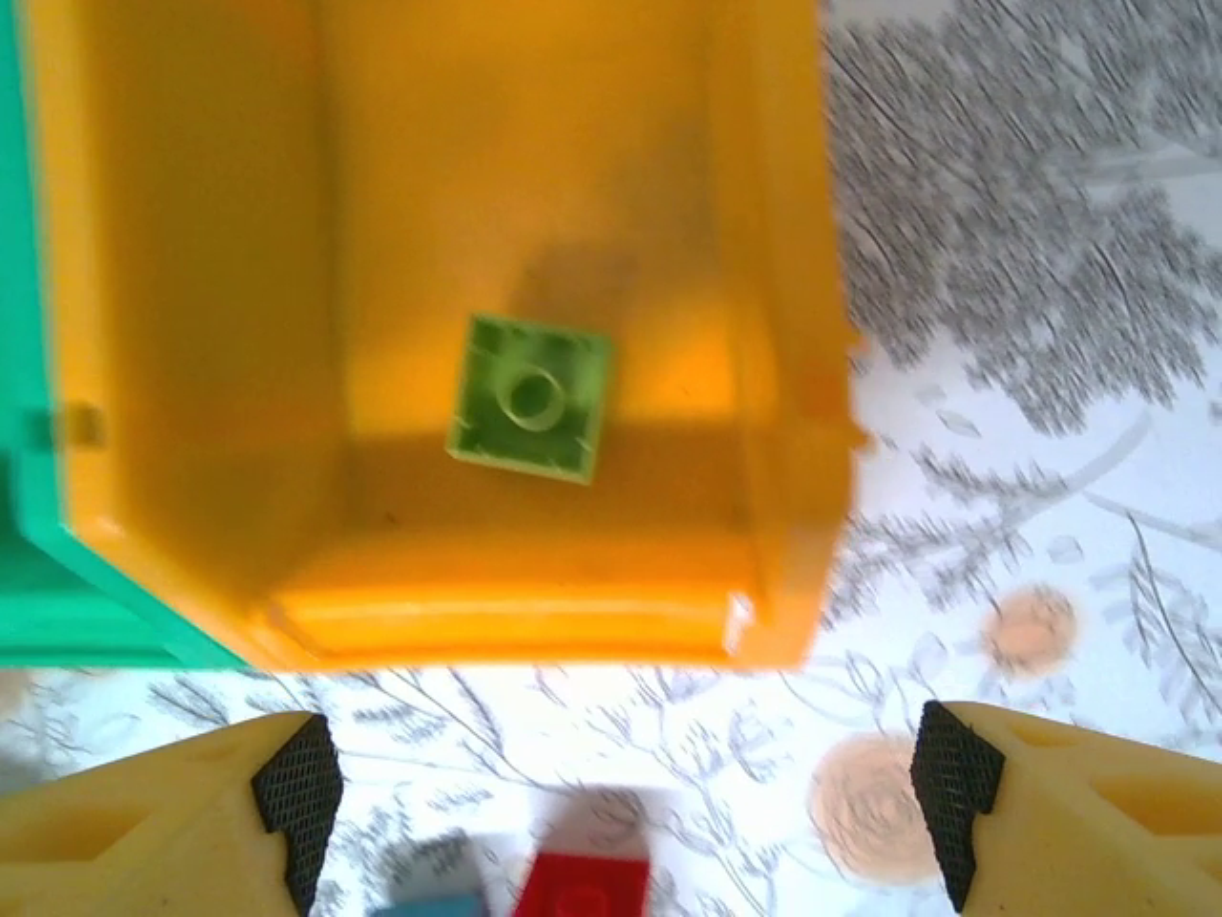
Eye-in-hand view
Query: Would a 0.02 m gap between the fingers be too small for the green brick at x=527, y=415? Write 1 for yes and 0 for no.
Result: 1
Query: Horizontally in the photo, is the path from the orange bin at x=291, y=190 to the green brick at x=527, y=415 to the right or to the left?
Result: right
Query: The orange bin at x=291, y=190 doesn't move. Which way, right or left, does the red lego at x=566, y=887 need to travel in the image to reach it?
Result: left
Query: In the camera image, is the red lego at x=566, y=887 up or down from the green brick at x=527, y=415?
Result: down
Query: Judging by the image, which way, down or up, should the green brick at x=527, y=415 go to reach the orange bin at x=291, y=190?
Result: up
